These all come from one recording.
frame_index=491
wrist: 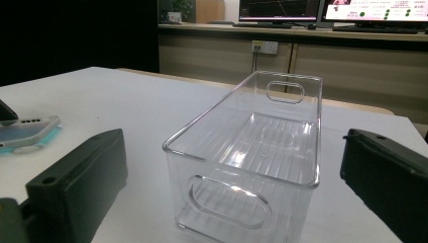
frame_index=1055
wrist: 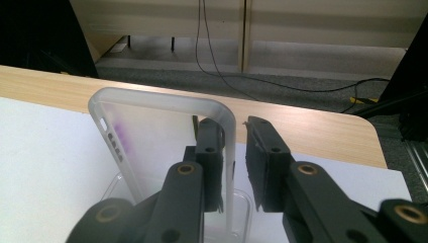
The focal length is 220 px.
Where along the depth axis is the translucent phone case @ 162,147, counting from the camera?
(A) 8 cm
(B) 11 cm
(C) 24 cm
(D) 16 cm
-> (B) 11 cm
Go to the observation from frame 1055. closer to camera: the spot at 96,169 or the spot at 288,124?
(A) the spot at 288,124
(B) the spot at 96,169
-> (B) the spot at 96,169
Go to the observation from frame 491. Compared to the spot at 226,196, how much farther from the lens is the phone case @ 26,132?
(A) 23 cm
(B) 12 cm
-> (B) 12 cm
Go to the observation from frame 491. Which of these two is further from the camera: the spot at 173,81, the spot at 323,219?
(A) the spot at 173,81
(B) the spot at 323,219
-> (A) the spot at 173,81
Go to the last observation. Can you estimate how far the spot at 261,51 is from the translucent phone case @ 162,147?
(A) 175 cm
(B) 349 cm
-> (A) 175 cm
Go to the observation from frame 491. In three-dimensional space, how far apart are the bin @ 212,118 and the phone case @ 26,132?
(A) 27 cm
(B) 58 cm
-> (A) 27 cm
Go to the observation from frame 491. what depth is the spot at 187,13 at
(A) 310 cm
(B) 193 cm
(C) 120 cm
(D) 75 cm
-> (A) 310 cm
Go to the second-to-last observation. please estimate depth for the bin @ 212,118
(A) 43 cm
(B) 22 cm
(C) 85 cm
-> (B) 22 cm
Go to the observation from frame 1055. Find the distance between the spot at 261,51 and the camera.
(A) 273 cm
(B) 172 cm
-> (B) 172 cm
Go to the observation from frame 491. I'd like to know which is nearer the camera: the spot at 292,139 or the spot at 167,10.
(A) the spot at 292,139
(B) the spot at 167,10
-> (A) the spot at 292,139
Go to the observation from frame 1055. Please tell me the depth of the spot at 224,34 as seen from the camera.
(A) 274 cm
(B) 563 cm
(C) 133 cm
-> (C) 133 cm
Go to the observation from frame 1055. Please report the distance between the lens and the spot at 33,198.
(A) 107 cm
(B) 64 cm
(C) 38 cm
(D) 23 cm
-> (D) 23 cm
